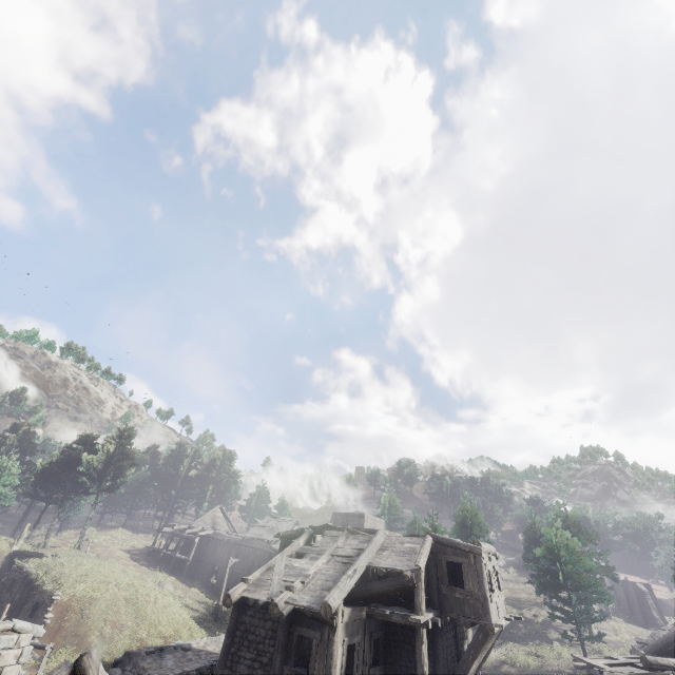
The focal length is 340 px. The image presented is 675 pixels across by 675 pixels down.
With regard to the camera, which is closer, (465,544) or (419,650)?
(419,650)

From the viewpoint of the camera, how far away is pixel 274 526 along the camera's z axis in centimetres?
4294

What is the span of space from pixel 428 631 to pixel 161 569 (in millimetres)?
37452

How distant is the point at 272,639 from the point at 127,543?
43615 mm

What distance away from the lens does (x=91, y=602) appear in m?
21.3

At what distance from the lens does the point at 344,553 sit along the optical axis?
16.4 meters

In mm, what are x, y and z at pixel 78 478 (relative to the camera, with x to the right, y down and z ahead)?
(-32246, 17535, 42031)

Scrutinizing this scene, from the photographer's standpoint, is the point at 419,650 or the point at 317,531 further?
the point at 317,531

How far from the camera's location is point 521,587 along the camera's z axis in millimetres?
49312

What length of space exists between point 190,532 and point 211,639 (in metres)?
22.0

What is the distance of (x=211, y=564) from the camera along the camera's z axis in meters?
40.6

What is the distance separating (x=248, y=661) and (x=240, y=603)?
194 cm

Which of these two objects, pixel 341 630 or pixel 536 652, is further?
pixel 536 652

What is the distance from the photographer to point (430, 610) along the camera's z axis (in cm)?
1472

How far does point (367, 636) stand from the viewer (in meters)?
14.2

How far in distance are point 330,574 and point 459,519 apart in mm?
25270

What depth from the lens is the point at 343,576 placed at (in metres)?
14.0

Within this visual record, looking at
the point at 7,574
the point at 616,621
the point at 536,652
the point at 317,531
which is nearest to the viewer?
the point at 317,531

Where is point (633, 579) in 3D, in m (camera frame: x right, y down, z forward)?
(62.51, 51.14, 71.31)

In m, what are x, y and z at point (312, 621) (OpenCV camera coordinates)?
(-0.96, 11.06, 13.13)

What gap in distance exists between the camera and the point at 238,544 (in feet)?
133

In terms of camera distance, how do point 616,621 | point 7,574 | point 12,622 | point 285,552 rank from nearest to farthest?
point 12,622 → point 285,552 → point 7,574 → point 616,621

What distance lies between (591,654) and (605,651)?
155cm
